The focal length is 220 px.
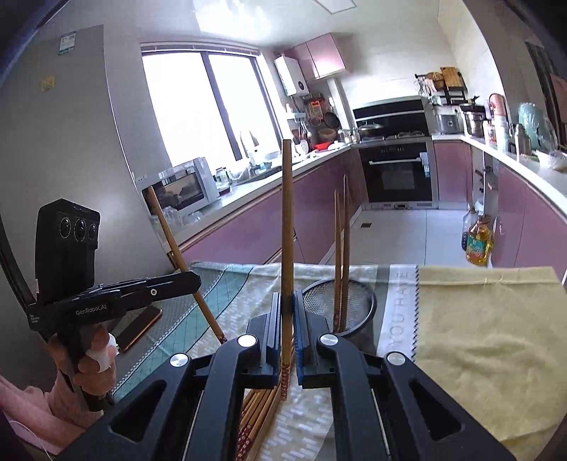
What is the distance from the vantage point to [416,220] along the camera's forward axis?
6.092 ft

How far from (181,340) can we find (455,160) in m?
2.408

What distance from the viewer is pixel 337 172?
1.868 meters

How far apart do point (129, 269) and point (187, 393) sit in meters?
0.622

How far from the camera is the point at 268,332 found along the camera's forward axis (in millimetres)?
84

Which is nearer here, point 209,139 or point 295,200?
point 295,200

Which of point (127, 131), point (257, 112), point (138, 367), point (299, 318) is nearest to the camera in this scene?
point (299, 318)

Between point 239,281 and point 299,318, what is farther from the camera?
point 239,281

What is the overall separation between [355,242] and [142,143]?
1.848 m

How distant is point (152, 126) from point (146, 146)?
14.9 centimetres

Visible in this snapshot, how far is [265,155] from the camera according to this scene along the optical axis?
1.830 meters

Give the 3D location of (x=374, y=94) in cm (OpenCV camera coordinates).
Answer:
(108.8, -184.3, 201.6)

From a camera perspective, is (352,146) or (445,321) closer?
(445,321)

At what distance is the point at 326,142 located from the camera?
8.009ft

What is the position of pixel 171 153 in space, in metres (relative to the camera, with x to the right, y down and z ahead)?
(-0.801, -0.653, 1.289)

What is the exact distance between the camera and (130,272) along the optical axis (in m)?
0.517

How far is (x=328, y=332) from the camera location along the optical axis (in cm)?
8.6

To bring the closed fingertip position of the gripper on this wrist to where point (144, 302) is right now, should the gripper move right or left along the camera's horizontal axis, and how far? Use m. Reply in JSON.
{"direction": "left", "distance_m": 0.107}

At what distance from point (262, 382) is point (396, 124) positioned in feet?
8.823

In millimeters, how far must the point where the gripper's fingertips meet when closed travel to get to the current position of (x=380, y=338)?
193

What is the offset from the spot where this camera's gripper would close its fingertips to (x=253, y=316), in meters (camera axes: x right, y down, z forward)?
(-0.057, 0.088, 0.239)

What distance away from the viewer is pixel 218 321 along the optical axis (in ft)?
1.256

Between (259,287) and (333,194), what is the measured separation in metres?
1.526

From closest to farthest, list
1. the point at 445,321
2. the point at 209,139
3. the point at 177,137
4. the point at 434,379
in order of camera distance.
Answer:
the point at 434,379, the point at 445,321, the point at 177,137, the point at 209,139

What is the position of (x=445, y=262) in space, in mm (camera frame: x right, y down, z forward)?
(1152, 119, 1246)

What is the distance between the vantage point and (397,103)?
184.9 cm

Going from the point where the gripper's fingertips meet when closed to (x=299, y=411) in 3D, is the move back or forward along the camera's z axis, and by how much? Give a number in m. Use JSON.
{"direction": "forward", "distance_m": 0.067}
